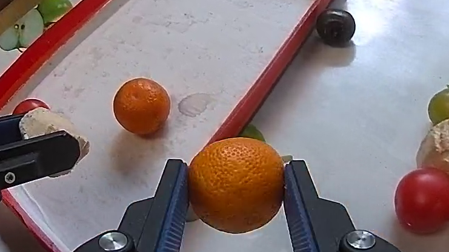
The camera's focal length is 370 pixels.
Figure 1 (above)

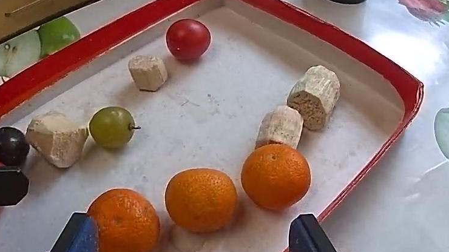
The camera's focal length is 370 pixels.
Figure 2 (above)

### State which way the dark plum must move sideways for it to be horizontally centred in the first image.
left

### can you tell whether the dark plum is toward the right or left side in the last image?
left

